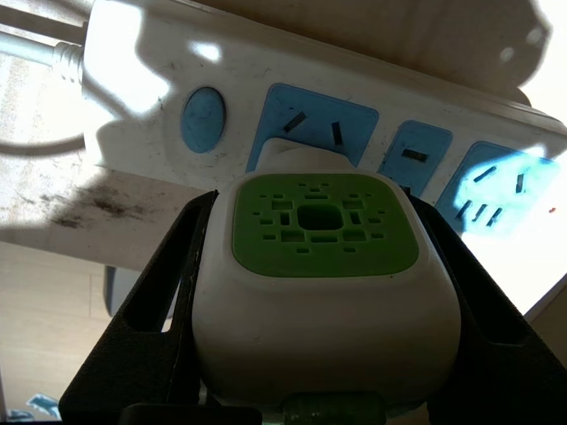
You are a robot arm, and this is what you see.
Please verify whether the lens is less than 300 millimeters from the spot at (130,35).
Yep.
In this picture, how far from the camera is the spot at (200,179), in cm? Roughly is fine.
15 centimeters.
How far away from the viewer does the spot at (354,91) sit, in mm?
128 millimeters.
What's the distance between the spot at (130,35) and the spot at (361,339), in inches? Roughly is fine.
4 inches.
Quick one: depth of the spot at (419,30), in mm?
153 millimeters.
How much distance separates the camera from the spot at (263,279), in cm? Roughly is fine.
7 centimeters.
